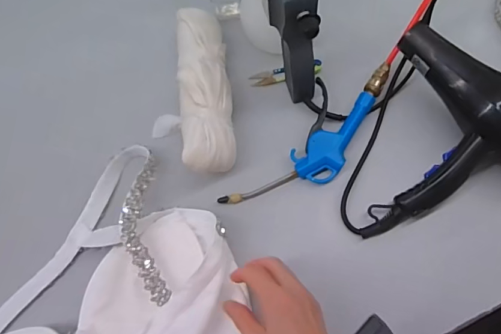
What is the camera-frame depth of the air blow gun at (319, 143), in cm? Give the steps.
Opposite edges: (218, 204), (388, 64)
Physical size across the view ≈ 28.6 cm
Size in the image = √((388 − 218)² + (204 − 64)²) = 220 px
Focal length ≈ 400 px
Depth = focal length × physical size / size in the image = 400 × 28.6 / 220 = 52.0 cm
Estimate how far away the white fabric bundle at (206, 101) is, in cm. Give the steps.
Opposite edges: (199, 8), (210, 173)
Physical size across the view ≈ 21.8 cm
Size in the image = √((210 − 199)² + (173 − 8)²) = 165 px
Depth = focal length × physical size / size in the image = 400 × 21.8 / 165 = 52.8 cm
